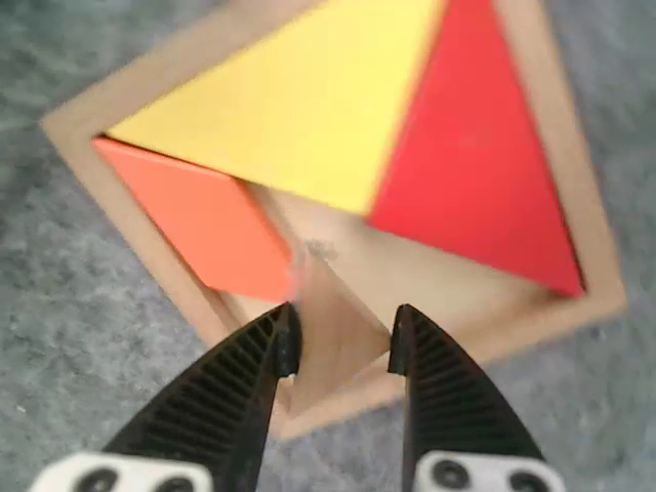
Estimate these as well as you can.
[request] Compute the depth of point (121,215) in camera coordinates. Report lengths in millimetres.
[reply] 134
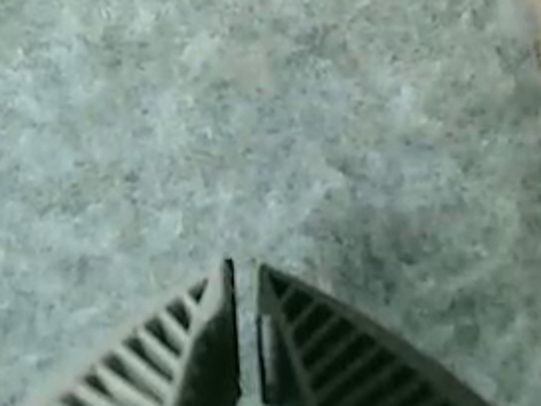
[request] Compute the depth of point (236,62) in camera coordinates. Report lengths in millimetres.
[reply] 163
